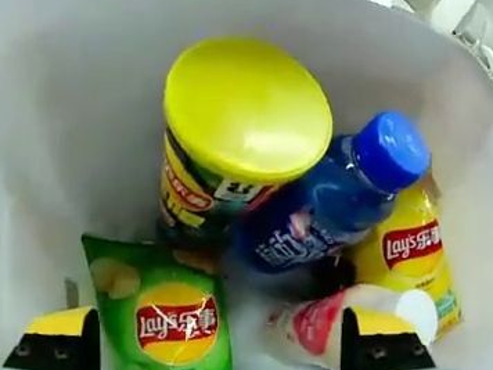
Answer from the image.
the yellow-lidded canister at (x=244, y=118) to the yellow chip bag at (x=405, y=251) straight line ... 0.197 m
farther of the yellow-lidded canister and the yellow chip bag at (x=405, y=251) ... The yellow chip bag
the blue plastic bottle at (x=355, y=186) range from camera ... 0.139 m
